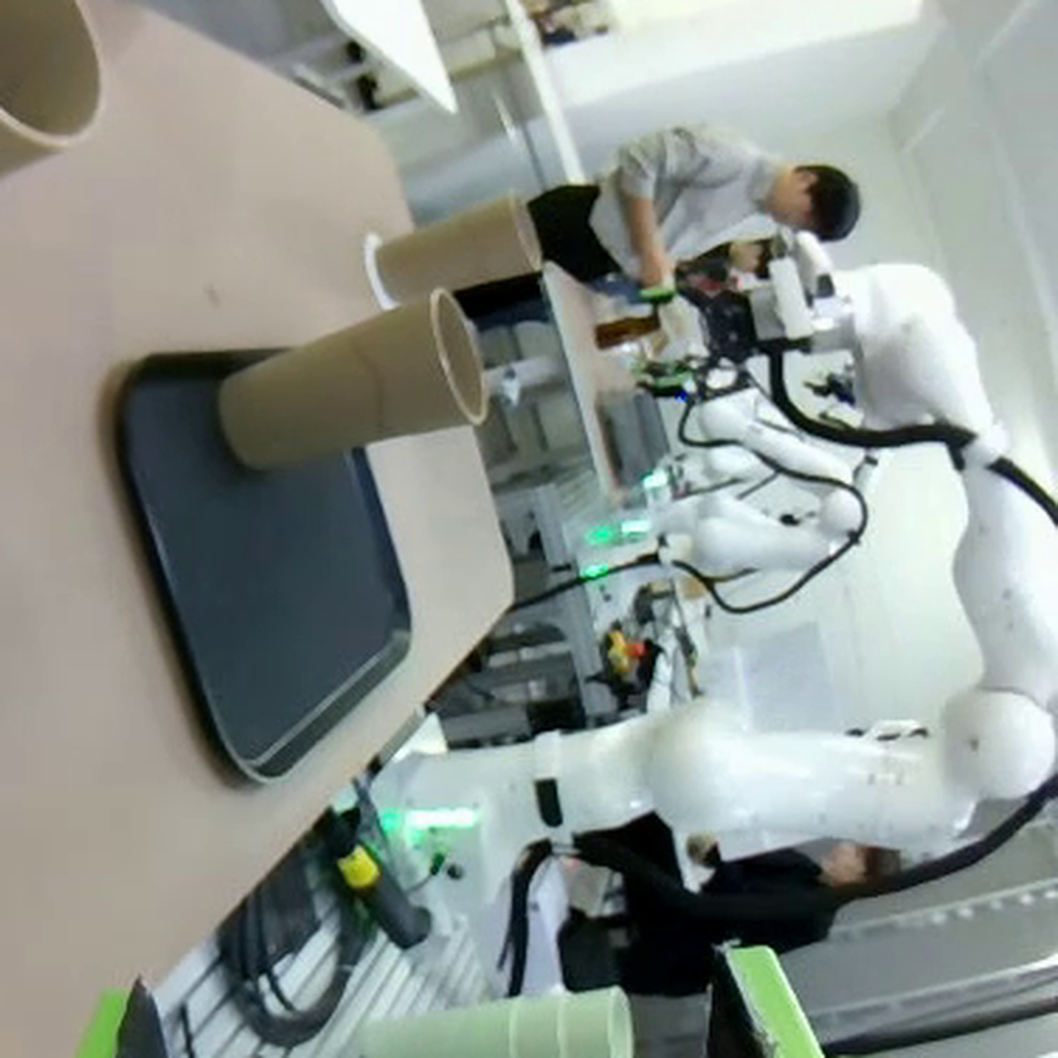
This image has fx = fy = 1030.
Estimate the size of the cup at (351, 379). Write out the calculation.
Physical span ~ 17.1 cm
Opposite edges: (221, 409), (477, 352)
Span in pixels = sqrt((477 - 221)**2 + (409 - 352)**2) = 262 px
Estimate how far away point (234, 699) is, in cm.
60.4
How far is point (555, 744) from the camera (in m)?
1.11
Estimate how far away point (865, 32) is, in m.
3.19
